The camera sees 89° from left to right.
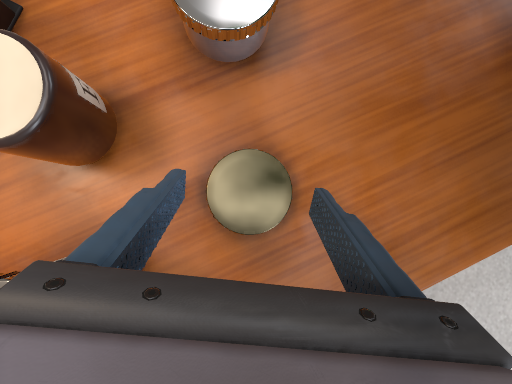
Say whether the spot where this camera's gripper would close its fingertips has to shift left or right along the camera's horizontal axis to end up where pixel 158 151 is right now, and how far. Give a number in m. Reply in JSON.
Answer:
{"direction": "left", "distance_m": 0.081}

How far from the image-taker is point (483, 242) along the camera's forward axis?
25.3 centimetres

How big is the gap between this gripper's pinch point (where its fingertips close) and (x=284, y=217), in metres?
0.041

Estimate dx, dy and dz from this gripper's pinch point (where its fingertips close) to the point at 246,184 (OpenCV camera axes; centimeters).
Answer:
(-0.3, -0.7, 1.5)

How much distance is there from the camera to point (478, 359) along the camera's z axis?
0.065m

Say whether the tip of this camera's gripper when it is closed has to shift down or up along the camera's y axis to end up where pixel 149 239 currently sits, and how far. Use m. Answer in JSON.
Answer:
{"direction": "down", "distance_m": 0.023}

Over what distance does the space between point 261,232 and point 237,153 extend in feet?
0.231

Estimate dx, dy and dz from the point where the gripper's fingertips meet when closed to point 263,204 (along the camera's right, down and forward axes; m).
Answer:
(0.011, 0.010, 0.015)

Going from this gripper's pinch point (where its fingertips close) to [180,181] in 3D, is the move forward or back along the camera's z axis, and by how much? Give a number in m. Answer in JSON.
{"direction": "back", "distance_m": 0.023}

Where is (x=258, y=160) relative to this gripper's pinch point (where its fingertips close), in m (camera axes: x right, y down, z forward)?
(0.007, -0.028, 0.016)

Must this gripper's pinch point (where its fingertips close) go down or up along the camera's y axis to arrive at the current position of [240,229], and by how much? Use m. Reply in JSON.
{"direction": "down", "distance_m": 0.031}

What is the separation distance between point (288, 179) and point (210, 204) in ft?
0.229

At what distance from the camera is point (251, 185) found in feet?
0.732

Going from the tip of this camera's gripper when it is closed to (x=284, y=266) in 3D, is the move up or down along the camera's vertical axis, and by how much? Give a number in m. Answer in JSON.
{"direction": "down", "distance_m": 0.067}

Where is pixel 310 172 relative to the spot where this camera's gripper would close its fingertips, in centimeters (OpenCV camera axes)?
(5.5, -1.9, 3.4)

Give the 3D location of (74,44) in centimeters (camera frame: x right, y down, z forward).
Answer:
(-15.8, -12.9, 22.8)

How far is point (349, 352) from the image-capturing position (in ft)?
0.205

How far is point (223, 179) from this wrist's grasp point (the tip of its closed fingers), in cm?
2.8

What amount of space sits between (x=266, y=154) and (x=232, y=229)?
70 mm

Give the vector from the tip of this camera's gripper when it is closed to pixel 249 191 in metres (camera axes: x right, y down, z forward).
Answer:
(-0.001, -0.001, 0.015)
